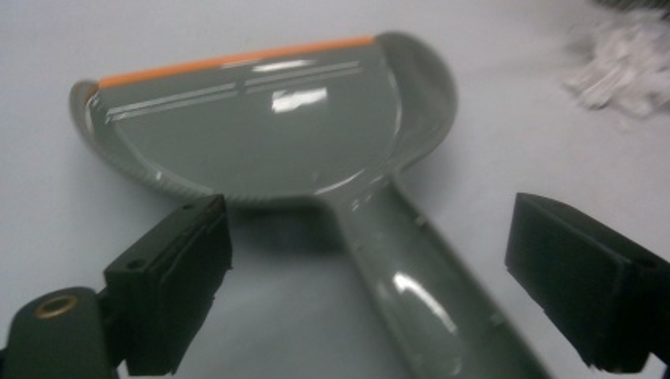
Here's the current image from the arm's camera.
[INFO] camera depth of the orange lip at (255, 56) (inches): 8.7
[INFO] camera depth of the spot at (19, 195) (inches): 5.9
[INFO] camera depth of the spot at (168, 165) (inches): 6.5
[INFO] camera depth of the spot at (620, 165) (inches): 7.2
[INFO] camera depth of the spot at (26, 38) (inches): 9.0
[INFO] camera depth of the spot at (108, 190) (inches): 6.1
